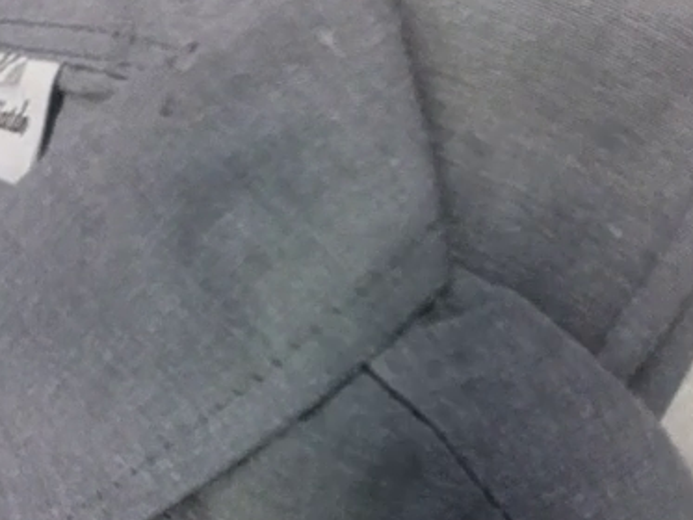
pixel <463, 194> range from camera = 10.5 cm
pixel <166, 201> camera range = 11.3 cm
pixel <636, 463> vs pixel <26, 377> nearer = Pixel <636, 463>
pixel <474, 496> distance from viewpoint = 9.1 cm
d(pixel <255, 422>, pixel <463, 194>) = 5.2 cm
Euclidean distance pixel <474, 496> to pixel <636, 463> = 2.6 cm
